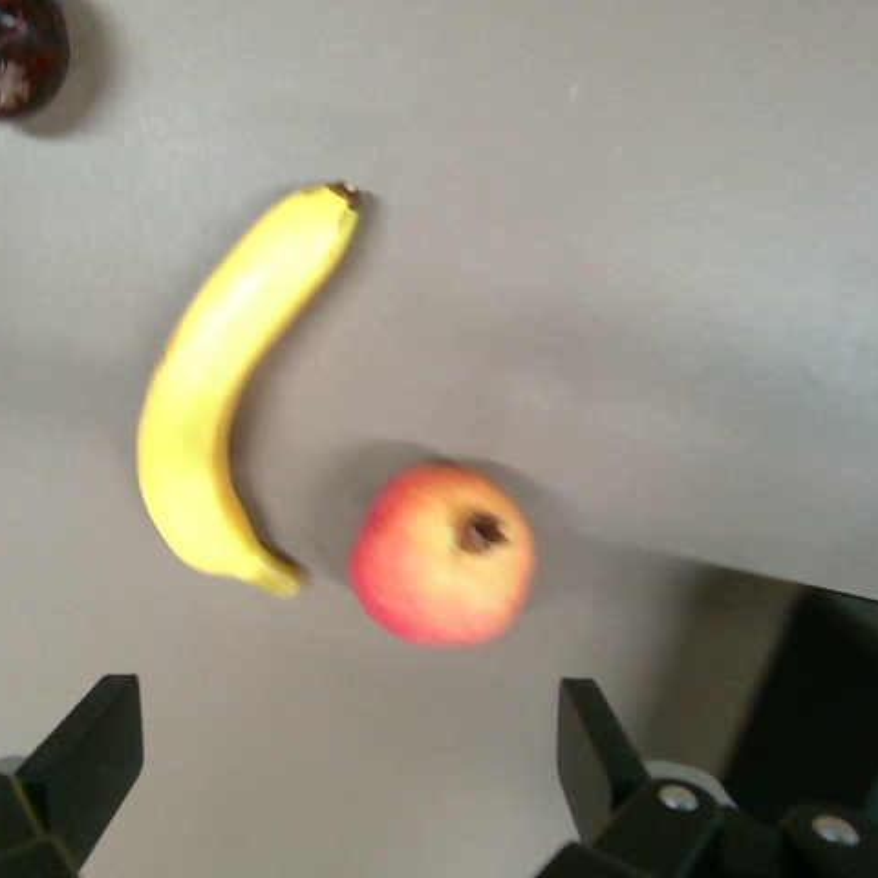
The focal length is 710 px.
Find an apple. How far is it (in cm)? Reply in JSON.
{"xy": [443, 549], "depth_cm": 27.5}
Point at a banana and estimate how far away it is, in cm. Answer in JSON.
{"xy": [271, 273], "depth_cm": 28.5}
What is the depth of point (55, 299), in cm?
33.0
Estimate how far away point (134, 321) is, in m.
0.331
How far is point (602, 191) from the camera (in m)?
0.305
